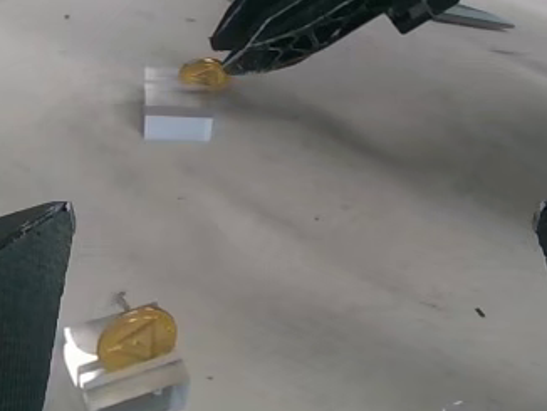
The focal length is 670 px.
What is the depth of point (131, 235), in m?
0.25
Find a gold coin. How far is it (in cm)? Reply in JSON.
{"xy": [141, 334], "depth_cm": 19.7}
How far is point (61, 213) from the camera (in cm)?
9.7
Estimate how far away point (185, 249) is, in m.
0.24
